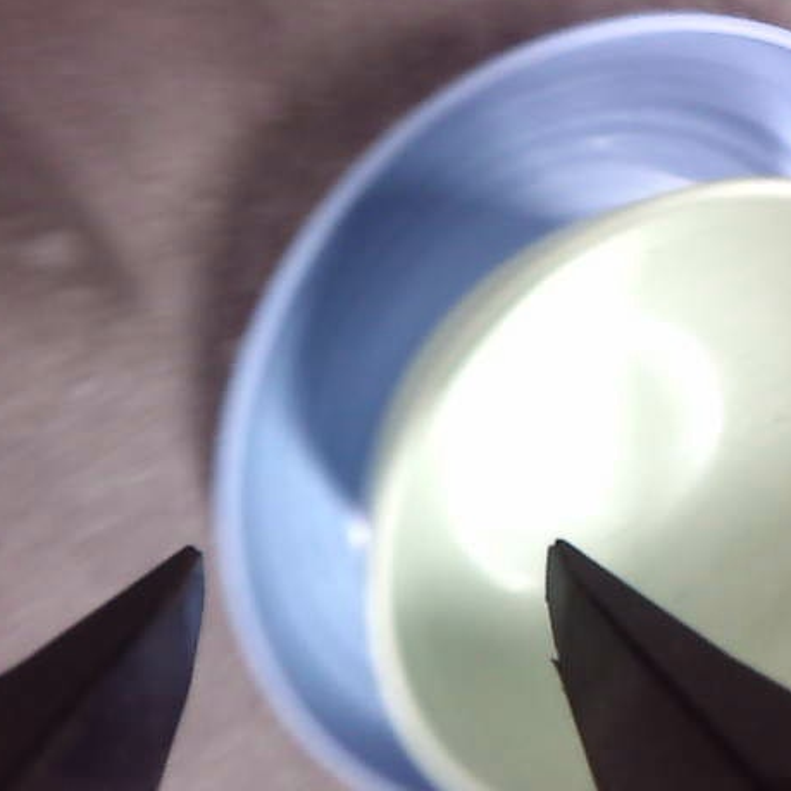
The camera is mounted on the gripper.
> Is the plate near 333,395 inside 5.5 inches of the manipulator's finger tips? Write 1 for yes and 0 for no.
1
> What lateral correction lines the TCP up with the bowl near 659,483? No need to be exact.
Right 3 inches.
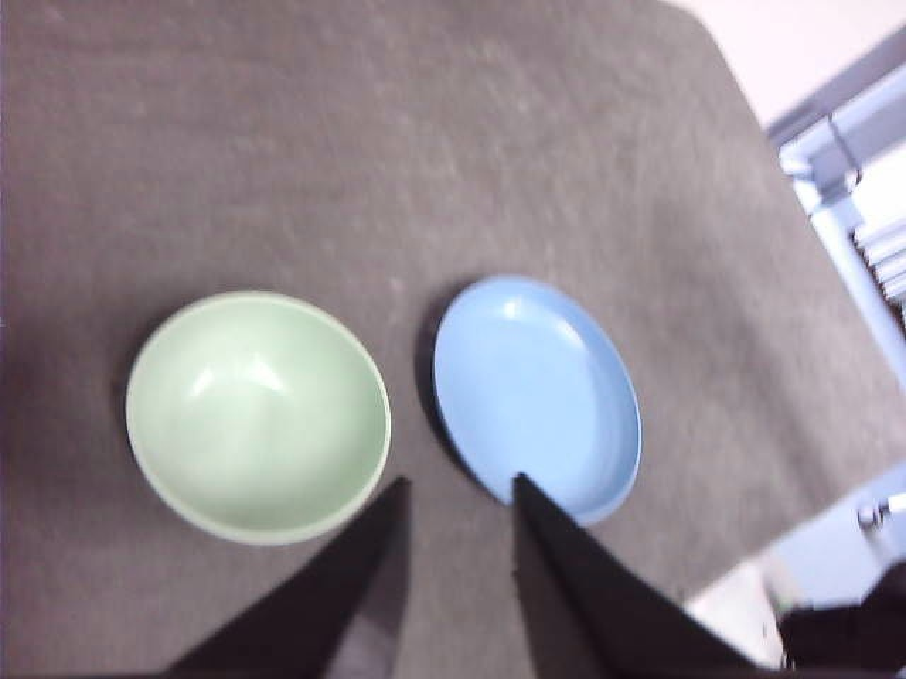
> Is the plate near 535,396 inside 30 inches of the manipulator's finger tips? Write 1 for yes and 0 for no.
1
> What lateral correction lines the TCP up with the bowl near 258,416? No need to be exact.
Left 5 inches.
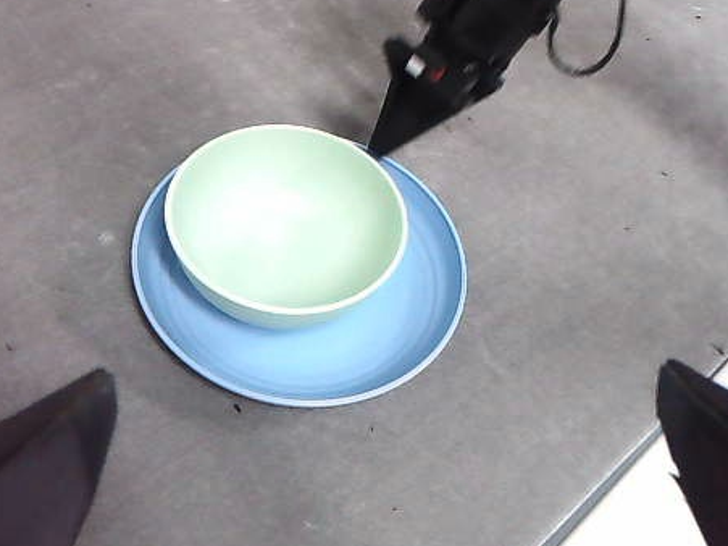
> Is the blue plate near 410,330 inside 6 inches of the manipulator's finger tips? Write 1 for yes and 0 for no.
0
